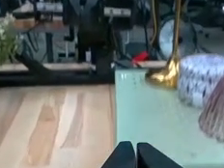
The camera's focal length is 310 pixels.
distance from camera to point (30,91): 0.729 m.
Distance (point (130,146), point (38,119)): 0.513 m.
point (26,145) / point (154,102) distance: 0.269 m.
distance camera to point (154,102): 0.318 m.
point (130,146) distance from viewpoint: 0.100 m.
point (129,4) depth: 0.584 m.
